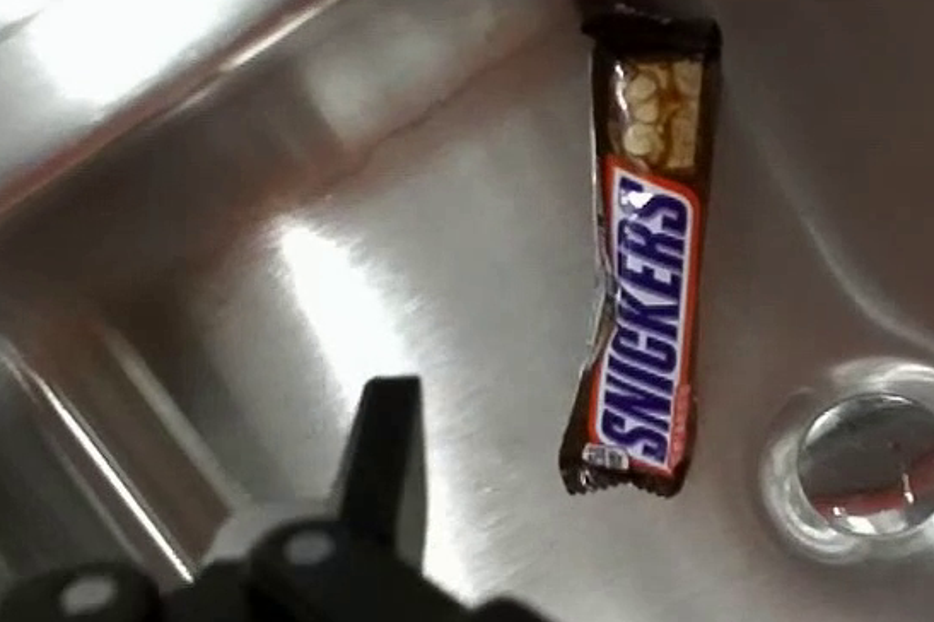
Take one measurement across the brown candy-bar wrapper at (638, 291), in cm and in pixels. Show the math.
Physical size ≈ 12.5 cm
Edges: (627, 484), (654, 16)
Size in the image = √((654 − 627)² + (484 − 16)²) = 469 px
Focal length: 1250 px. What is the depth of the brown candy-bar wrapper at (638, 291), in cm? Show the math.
Depth = focal length × physical size / size in the image = 1250 × 12.5 / 469 = 33.3 cm
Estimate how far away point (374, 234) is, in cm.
34.5
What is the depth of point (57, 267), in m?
0.327
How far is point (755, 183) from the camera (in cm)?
33.2
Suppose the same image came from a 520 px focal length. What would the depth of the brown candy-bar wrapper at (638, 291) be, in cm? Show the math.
Depth = focal length × physical size / size in the image = 520 × 12.5 / 469 = 13.9 cm
